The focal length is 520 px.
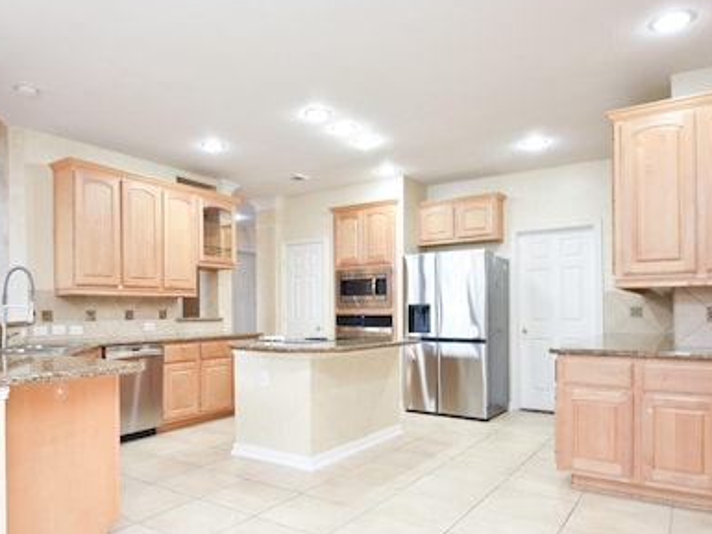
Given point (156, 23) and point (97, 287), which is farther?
point (97, 287)

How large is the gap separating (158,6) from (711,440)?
11.9 feet

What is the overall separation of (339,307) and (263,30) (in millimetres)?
3830

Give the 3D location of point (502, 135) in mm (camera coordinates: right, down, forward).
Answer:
(1205, -1101, 4868)

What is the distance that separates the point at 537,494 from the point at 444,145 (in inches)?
122

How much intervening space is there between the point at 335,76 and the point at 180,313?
311 centimetres

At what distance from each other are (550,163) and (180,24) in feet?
13.9

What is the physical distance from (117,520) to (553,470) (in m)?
2.83

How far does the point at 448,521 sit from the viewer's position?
2669 mm

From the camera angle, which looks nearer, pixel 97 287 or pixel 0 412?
pixel 0 412

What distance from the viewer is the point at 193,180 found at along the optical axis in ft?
18.5

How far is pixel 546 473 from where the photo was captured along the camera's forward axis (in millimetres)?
3590

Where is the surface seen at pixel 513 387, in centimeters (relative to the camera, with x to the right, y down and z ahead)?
(169, 135, 601)

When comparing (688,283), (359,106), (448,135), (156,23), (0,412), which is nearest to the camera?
(0,412)

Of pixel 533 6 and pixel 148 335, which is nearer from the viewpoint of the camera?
pixel 533 6

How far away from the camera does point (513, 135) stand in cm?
488

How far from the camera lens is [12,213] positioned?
12.8ft

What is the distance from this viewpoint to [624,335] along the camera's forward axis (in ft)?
16.8

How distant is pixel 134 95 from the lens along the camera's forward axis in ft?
11.6

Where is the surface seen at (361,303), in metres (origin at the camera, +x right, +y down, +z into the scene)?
(0.03, 0.44, 6.10)

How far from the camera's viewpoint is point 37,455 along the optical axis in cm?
192

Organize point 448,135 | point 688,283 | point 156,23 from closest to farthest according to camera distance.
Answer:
1. point 156,23
2. point 688,283
3. point 448,135

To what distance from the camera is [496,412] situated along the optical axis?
218 inches
